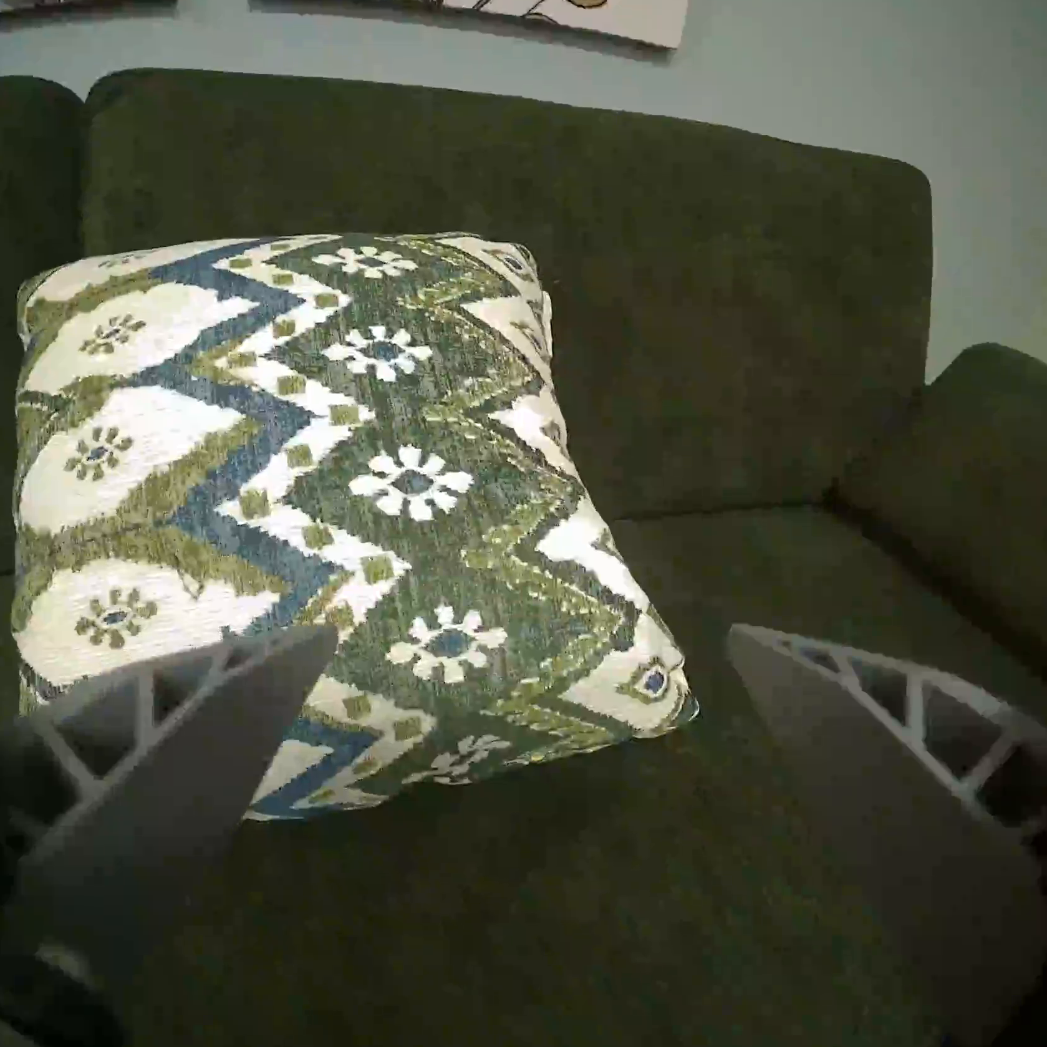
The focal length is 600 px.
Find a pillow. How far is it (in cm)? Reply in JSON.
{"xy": [308, 429], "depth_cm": 30.7}
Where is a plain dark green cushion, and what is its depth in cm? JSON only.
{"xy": [740, 284], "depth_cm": 64.4}
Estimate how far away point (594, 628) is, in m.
0.33
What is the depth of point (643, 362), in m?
0.62
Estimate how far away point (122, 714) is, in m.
0.07
